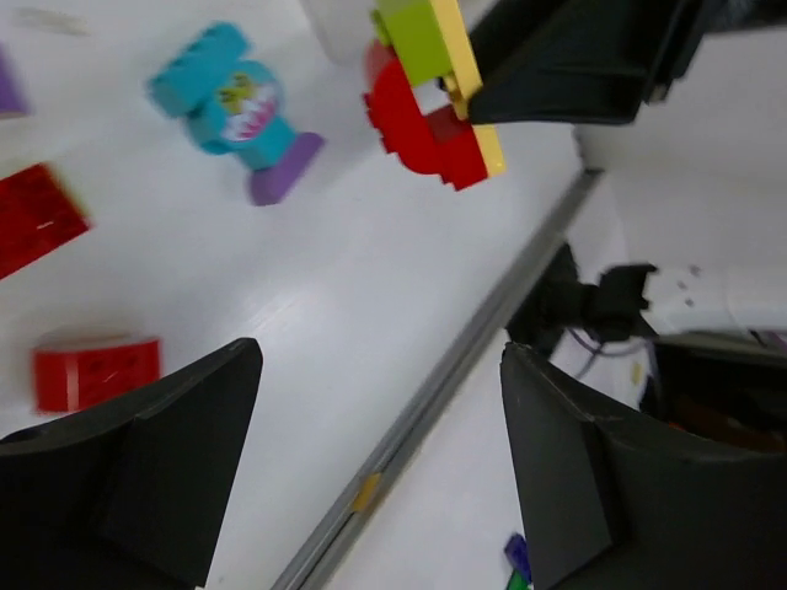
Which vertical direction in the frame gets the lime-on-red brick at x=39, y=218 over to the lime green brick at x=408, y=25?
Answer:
up
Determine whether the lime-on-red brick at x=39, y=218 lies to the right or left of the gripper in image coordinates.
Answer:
left
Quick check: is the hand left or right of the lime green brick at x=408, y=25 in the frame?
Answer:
left
